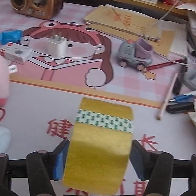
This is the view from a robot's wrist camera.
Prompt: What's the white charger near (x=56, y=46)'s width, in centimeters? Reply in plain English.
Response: Just about 3.3 cm.

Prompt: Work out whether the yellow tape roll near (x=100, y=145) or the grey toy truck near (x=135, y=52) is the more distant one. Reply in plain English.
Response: The grey toy truck.

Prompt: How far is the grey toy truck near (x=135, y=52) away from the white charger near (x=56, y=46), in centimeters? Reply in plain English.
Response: ~13.0 cm

